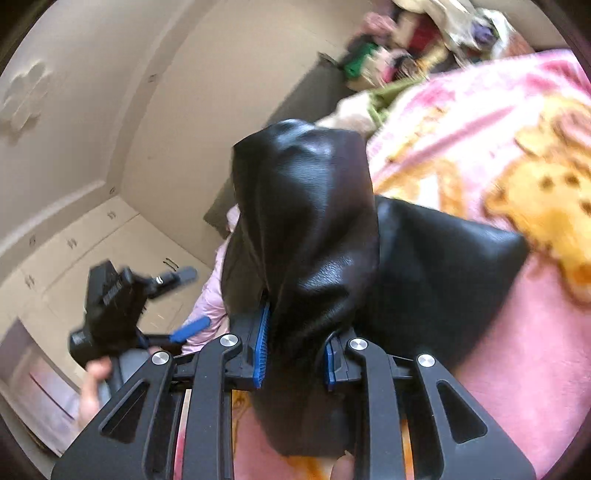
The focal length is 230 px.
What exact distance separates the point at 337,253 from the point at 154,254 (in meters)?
3.067

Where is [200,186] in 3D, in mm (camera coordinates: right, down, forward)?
(-1095, -661, 2460)

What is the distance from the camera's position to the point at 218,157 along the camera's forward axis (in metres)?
2.273

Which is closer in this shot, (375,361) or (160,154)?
(375,361)

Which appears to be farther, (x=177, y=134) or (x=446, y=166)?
(x=177, y=134)

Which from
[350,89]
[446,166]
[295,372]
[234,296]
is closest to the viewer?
[295,372]

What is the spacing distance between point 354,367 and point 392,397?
0.020 m

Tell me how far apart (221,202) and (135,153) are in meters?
1.512

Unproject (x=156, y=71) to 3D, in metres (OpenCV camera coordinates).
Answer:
(-1.546, -1.930, 1.647)

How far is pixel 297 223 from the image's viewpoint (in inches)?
3.34

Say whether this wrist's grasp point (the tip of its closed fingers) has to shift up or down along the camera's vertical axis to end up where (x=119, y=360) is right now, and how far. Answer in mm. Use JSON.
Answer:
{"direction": "down", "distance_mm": 77}

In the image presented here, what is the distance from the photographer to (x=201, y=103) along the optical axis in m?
1.977

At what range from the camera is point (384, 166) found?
44.1 centimetres

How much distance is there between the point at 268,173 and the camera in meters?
0.088

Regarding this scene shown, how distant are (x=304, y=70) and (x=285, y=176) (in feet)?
7.612

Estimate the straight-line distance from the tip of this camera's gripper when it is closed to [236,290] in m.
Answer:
0.039

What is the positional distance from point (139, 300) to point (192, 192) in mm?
2674

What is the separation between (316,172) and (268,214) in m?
0.025

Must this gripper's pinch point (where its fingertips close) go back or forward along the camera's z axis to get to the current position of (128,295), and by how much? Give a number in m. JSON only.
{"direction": "forward", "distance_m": 0.021}

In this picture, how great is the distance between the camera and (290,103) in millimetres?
1815

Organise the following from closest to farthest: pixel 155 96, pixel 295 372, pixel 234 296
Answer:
1. pixel 295 372
2. pixel 234 296
3. pixel 155 96

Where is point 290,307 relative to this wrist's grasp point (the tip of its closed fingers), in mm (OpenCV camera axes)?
(-2, -12, -46)

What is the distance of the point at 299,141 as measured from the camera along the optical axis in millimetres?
91

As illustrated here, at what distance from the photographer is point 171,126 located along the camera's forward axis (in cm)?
212.2

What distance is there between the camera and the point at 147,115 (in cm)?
203.6

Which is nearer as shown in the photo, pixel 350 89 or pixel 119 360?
pixel 119 360

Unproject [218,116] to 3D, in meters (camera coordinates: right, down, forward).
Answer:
(-0.798, -1.331, 2.048)
